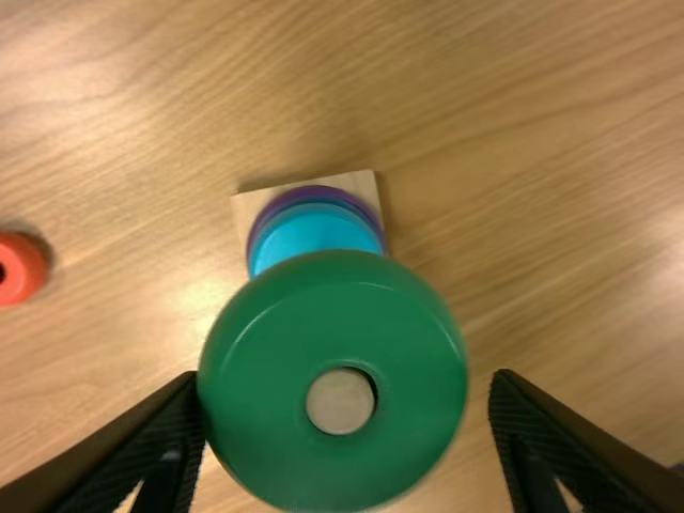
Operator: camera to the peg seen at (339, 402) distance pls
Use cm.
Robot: 8.5
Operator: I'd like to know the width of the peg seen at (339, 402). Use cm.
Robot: 1.4
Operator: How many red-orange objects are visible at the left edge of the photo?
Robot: There is one red-orange object at the left edge.
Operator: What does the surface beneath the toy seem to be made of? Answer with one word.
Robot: Wood
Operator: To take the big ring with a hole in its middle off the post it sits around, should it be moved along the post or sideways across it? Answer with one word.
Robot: Along
